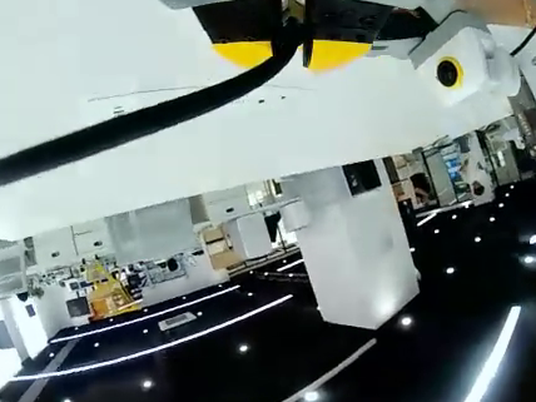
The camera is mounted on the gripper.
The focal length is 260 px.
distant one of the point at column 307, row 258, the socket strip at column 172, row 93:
point at column 307, row 258
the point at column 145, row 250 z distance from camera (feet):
4.0
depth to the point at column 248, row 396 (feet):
8.5
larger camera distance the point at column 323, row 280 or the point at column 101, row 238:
point at column 323, row 280
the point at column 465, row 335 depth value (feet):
7.0
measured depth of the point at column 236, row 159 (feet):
2.1
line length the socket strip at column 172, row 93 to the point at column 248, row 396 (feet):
11.2
